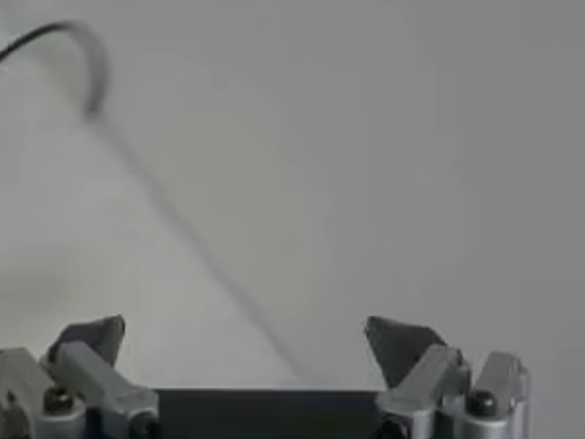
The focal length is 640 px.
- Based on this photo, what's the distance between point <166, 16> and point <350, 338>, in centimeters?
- approx. 32.5 cm
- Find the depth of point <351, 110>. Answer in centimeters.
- approx. 50.5 cm
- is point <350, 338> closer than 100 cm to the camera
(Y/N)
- Y
